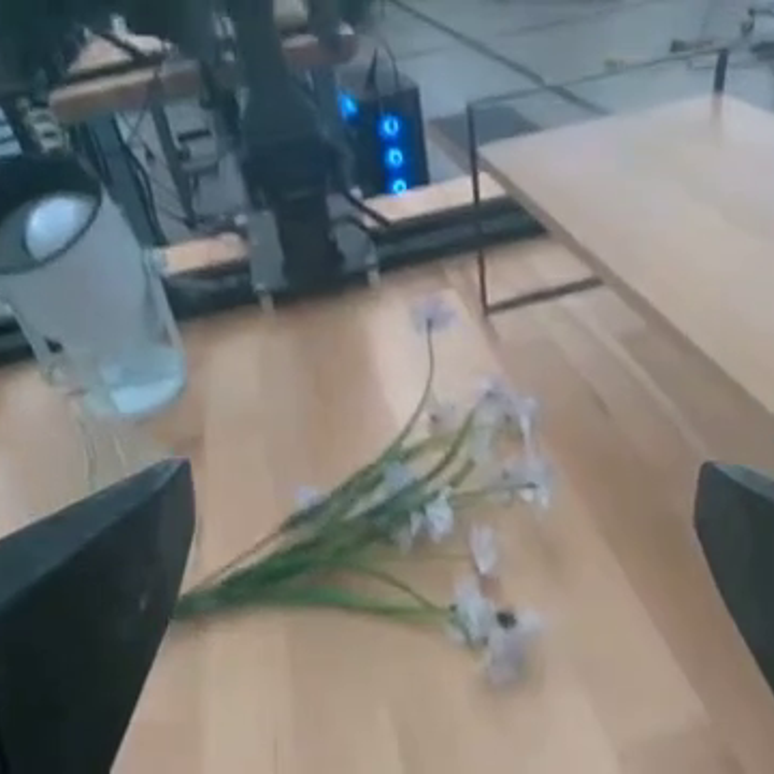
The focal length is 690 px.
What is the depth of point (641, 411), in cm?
47.4
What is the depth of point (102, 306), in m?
0.496
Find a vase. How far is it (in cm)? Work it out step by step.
Location: (44, 239)
Edges: (20, 328), (139, 243)
Span in pixels = √((139 − 20)² + (328 − 243)²) = 146 px
Actual span ≈ 10.3 cm
Distance = focal length × actual span / span in pixels = 690 × 10.3 / 146 = 48.7 cm
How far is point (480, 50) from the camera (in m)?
4.094
